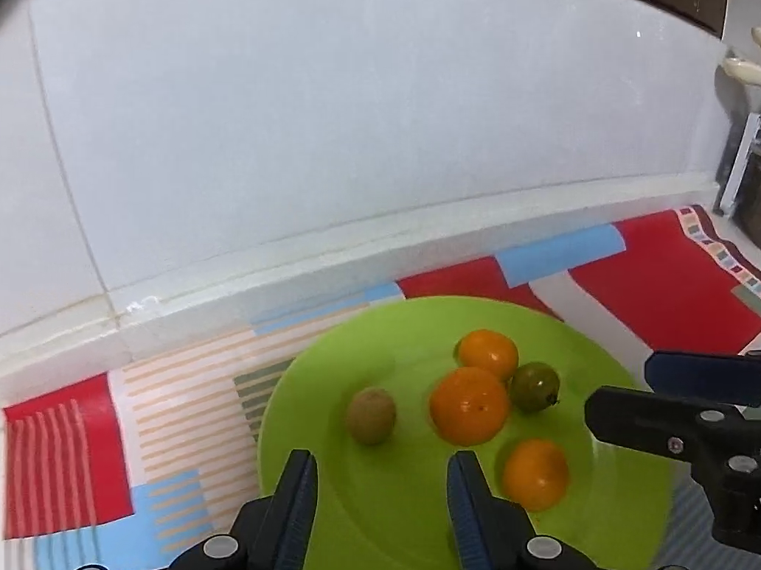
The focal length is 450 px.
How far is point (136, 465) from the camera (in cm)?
22.1
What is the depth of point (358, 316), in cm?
28.2
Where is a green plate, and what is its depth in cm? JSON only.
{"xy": [380, 557], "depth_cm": 18.3}
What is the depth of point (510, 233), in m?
0.345
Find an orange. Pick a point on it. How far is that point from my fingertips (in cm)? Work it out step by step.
Where the fingertips would meet: pixel (380, 465), depth ≈ 13.1 cm
Orange: pixel (467, 405), depth ≈ 21.7 cm
Forward = object depth − fingertip depth = 21.7 − 13.1 = 8.6 cm
Right of the fingertips ≈ 4.2 cm
Down from the fingertips ≈ -0.7 cm
Total distance = √(forward² + right² + down²) = √(8.6² + 4.2² + (-0.7)²) = 9.6 cm
